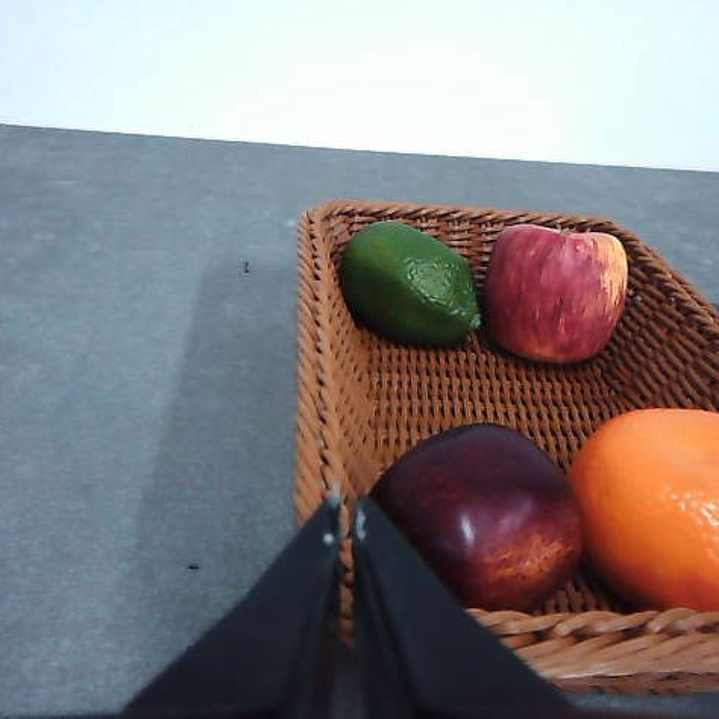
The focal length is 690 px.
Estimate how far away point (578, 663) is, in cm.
16.5
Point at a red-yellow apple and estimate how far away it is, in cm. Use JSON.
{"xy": [557, 291], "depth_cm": 33.3}
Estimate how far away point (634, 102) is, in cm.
70.2
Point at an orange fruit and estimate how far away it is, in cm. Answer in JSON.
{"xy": [697, 511], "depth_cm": 20.9}
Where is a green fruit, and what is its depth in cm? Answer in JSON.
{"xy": [410, 284], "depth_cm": 35.0}
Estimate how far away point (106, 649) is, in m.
0.226
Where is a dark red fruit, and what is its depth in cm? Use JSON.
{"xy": [486, 514], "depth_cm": 19.9}
